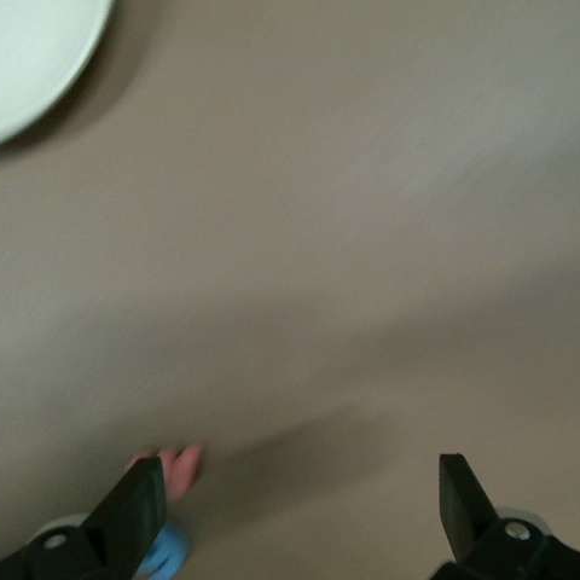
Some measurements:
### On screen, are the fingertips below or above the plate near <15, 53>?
Below.

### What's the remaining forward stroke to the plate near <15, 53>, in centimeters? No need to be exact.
9 centimeters.

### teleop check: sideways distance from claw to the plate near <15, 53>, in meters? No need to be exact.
Left 0.14 meters.

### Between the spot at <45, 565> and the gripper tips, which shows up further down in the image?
The spot at <45, 565>.

